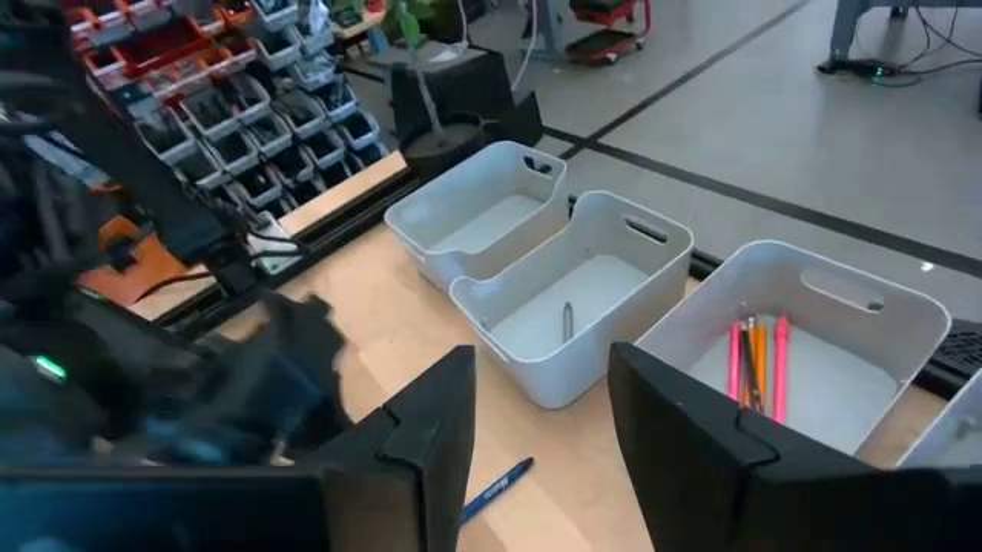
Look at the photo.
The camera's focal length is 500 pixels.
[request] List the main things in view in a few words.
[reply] Gripper jaws, pale bins, pens and pencils, wooden table, potted plant, parts rack
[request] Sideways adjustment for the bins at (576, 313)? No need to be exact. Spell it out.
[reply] Seventy-three millimetres right.
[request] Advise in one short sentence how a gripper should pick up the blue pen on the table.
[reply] Close the jaws gently across the middle of its barrel, keeping clear of the tabletop.
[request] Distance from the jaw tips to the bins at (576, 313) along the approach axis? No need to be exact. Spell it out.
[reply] Three hundred sixty-three millimetres.
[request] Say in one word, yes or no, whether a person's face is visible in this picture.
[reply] No
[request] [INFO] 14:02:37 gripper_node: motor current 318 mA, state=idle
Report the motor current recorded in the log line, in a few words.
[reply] 318 mA
